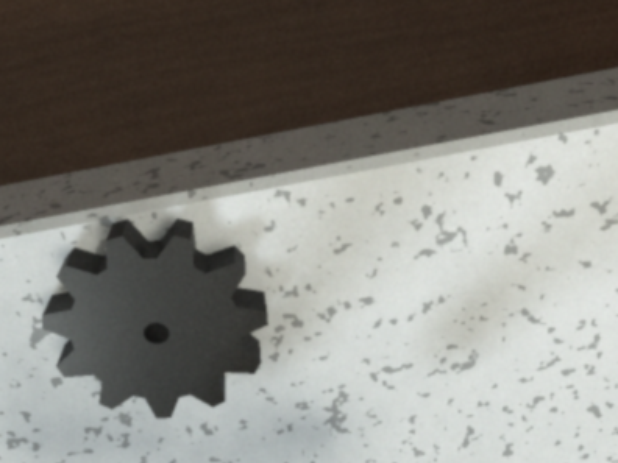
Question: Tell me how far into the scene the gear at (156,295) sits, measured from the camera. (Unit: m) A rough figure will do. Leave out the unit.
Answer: 0.13

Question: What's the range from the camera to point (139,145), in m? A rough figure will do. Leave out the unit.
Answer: 0.78

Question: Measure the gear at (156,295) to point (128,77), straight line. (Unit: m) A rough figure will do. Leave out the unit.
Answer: 0.67

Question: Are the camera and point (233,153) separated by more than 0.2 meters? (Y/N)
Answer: N

